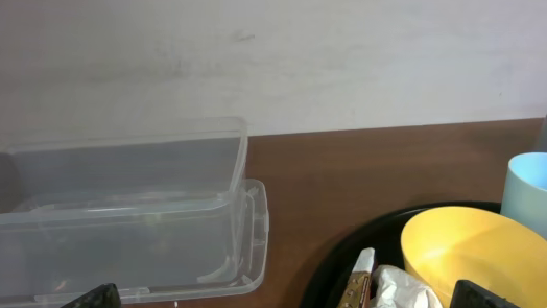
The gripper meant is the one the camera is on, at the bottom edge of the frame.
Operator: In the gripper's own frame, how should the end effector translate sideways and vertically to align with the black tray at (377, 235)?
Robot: The gripper should go 9.4 cm right and 13.9 cm down.
